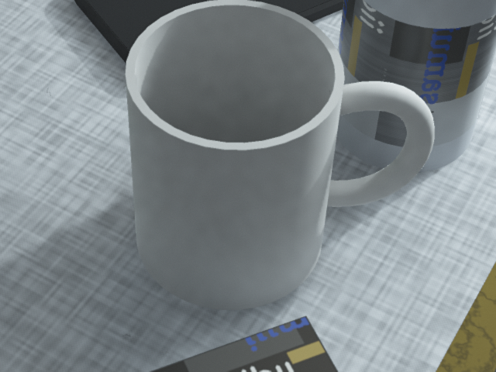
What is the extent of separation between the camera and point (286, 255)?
0.392 m

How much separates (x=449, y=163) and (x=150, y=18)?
14.8 centimetres

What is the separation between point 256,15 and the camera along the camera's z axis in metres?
0.389

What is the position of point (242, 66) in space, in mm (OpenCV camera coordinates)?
(-2, -44, 409)

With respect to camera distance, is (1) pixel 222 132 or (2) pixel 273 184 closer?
(2) pixel 273 184

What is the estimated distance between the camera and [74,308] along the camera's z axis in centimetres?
40.5

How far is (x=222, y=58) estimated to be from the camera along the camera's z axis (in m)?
0.406

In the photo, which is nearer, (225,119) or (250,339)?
(250,339)

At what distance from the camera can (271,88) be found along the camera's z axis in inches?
16.26

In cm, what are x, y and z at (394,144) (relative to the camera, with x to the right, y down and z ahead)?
(5.8, -1.7, 44.3)

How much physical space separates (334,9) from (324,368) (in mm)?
248

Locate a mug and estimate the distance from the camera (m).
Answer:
(252,192), 0.358 m

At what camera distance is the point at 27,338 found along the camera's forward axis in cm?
39.6

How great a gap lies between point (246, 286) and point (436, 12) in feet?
0.387

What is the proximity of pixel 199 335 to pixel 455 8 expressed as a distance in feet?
0.481

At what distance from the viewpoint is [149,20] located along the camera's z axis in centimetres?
49.8

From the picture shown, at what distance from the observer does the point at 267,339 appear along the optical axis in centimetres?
31.2

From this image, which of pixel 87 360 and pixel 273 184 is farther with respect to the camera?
pixel 87 360
